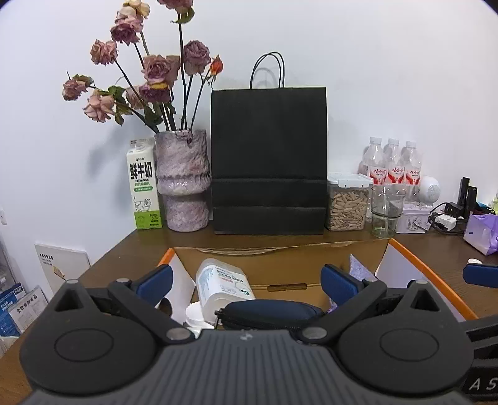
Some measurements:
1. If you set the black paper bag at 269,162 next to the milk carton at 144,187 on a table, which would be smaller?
the milk carton
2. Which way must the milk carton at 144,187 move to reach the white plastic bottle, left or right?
right
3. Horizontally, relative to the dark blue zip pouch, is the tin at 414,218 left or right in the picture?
right
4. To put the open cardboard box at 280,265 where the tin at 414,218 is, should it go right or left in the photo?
right
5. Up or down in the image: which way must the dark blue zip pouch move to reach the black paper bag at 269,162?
up
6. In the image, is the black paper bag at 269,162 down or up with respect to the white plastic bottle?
up
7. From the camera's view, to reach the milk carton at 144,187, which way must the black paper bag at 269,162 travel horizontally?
left
